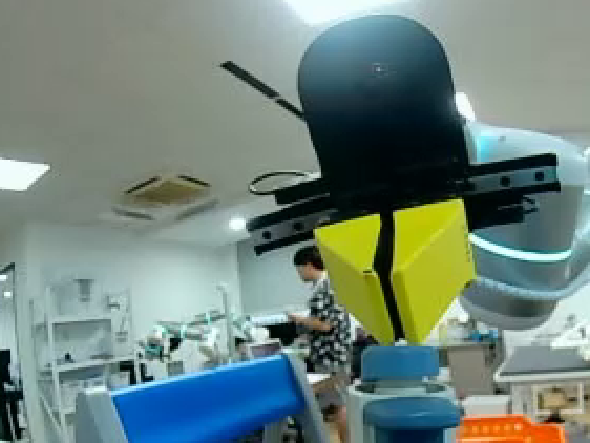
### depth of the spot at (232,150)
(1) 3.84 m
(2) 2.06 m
1

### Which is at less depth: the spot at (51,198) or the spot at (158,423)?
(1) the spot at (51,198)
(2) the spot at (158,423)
2

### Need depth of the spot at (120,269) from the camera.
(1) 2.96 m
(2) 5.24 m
2

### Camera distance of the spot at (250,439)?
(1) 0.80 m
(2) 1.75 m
2

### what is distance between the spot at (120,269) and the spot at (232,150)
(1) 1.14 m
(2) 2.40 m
2

